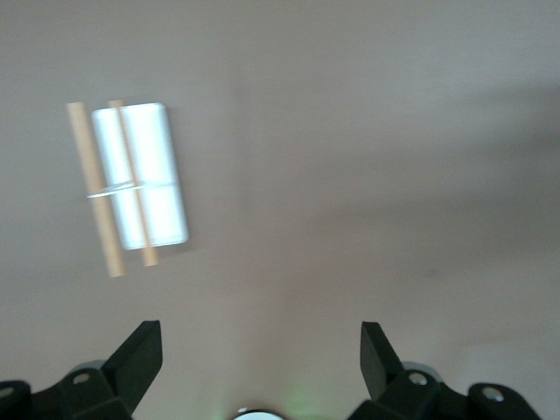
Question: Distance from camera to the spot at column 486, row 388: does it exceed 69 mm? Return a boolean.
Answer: true

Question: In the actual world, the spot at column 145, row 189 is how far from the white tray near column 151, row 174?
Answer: 29 mm

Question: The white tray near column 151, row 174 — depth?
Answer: 578 mm

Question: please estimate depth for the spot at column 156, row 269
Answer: 618 mm

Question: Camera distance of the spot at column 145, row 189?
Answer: 583 mm

